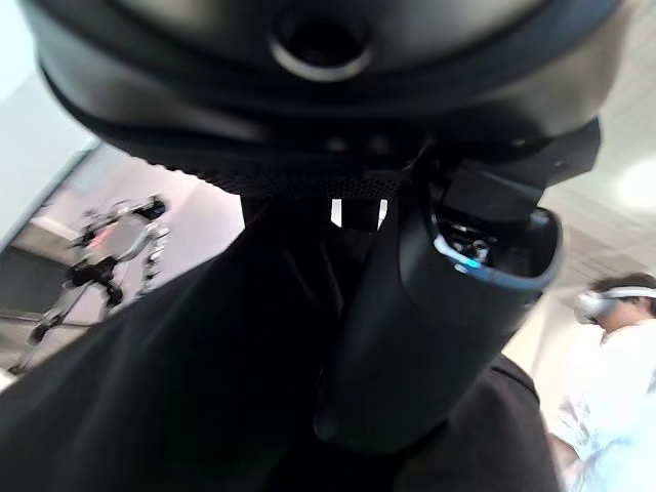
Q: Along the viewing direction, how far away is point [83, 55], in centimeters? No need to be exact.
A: 4
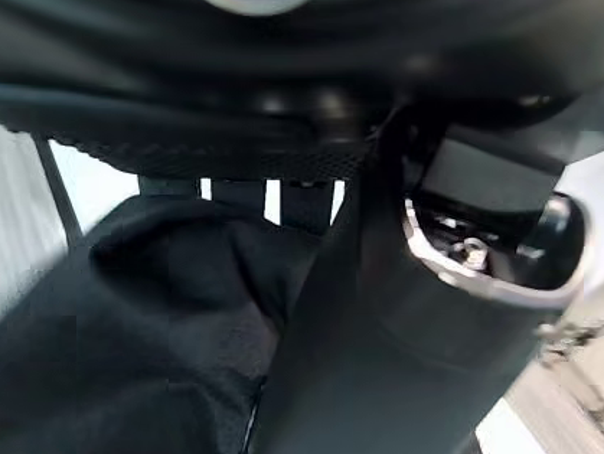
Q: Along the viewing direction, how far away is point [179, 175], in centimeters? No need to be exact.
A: 8
